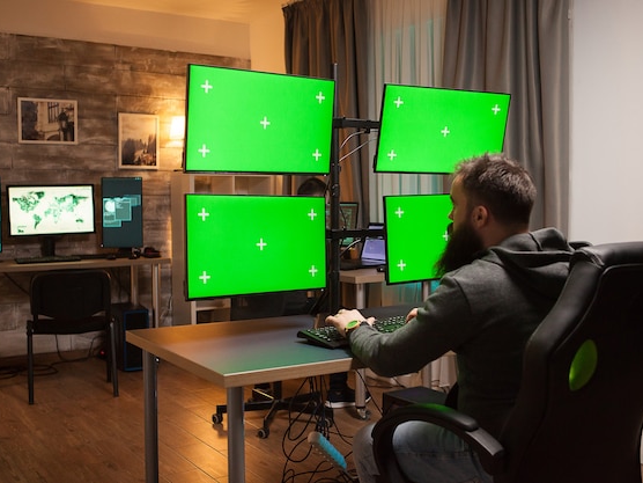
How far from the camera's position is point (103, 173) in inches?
227

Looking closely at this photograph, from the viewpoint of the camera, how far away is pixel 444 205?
116 inches

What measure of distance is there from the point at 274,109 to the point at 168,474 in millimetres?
1664

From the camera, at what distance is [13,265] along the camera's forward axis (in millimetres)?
4805

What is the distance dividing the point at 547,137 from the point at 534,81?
0.96ft

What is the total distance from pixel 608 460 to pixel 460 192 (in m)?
0.73

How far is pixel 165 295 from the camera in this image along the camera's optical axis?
6.14 metres

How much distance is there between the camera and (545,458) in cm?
158

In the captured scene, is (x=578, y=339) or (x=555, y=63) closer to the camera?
(x=578, y=339)

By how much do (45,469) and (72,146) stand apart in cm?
294

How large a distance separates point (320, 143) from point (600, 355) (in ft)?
4.50

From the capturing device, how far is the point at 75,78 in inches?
222

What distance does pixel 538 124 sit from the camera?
3.75 m

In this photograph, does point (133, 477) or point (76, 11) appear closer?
point (133, 477)

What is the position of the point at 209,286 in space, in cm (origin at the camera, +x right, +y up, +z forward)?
(-35, -14, 239)

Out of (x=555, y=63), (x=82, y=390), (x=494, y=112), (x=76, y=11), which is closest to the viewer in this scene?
(x=494, y=112)

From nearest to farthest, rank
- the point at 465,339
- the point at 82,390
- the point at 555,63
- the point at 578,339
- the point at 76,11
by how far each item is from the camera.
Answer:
the point at 578,339 < the point at 465,339 < the point at 555,63 < the point at 82,390 < the point at 76,11

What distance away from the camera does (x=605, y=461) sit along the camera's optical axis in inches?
65.0

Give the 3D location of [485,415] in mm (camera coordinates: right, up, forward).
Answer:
(387, -410, 1814)

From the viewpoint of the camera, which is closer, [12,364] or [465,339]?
[465,339]

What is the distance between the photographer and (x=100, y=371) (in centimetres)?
524

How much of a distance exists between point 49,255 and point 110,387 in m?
1.15

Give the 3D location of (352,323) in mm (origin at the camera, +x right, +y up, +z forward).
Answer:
(89, -238, 2223)
